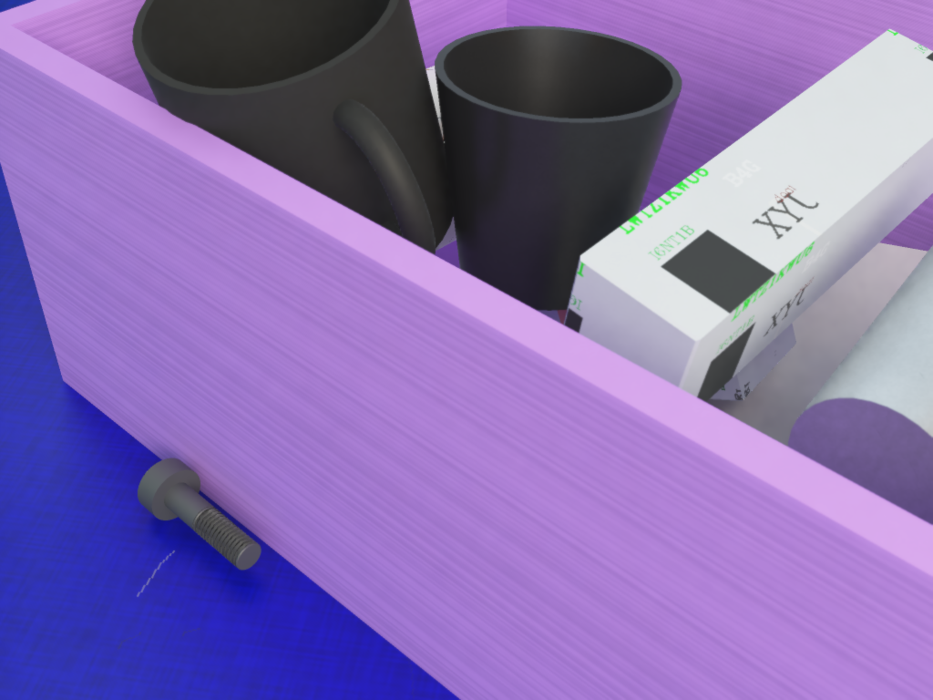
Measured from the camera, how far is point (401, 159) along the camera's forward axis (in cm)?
35.5

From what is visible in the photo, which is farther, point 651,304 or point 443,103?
point 443,103

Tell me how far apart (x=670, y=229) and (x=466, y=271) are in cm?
10.4

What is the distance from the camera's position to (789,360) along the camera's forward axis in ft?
1.458

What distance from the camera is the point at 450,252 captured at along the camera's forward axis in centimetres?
60.9

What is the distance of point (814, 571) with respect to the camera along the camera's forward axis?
0.839ft

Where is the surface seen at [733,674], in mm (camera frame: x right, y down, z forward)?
(66, 80, 293)

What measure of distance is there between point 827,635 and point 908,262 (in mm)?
272

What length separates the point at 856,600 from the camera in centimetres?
25.1

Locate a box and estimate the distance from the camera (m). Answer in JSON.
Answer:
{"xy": [764, 223], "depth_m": 0.345}

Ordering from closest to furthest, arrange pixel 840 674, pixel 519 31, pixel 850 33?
pixel 840 674
pixel 519 31
pixel 850 33

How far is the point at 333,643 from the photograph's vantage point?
0.426 metres

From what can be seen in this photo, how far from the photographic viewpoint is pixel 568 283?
0.409 m

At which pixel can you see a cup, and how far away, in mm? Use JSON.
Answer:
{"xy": [542, 164], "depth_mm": 373}

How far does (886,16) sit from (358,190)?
24.7 centimetres

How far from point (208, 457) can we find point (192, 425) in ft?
0.047

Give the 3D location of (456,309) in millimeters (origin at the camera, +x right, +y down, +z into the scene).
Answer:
(-3, -10, 301)

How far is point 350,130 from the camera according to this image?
0.358 meters

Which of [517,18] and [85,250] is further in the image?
[517,18]
